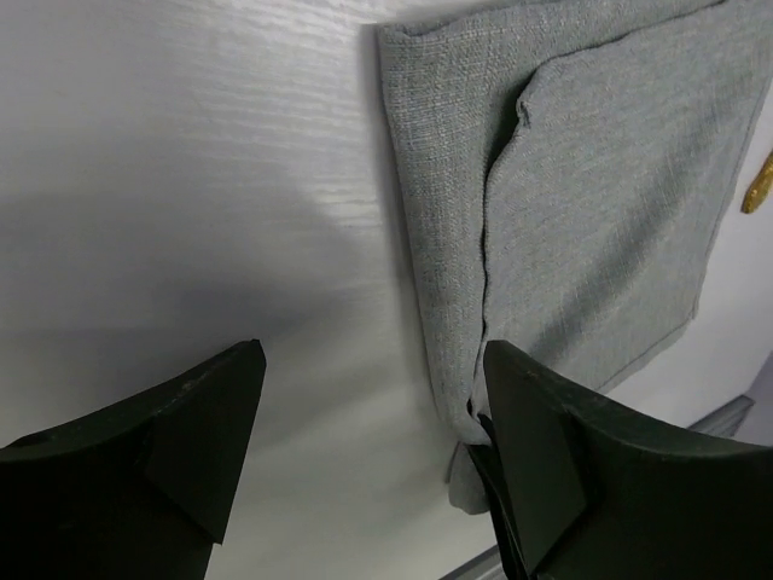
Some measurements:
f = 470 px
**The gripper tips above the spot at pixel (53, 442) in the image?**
Yep.

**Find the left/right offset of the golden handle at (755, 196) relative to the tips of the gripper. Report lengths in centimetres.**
Roughly 26.0 centimetres to the right.

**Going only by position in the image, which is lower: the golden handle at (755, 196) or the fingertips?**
The fingertips are lower in the image.

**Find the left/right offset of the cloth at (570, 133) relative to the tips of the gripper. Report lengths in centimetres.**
Roughly 7.7 centimetres to the right.

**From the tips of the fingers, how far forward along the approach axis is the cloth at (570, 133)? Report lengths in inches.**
Around 3.3 inches forward.

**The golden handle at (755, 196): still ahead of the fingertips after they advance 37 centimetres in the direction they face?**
Nope

